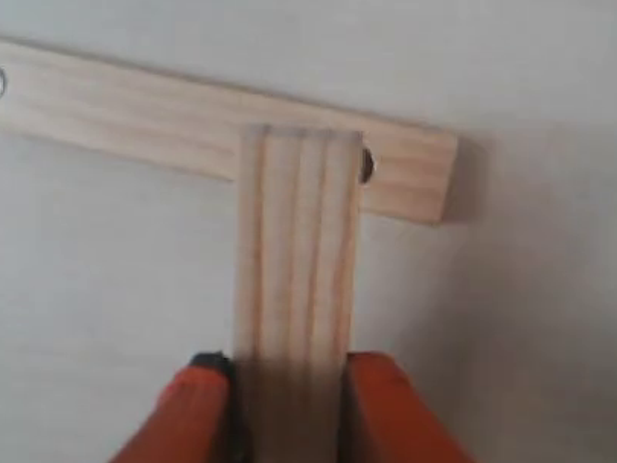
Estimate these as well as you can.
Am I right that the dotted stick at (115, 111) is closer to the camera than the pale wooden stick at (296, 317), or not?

no

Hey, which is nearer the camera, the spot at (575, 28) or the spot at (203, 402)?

the spot at (203, 402)

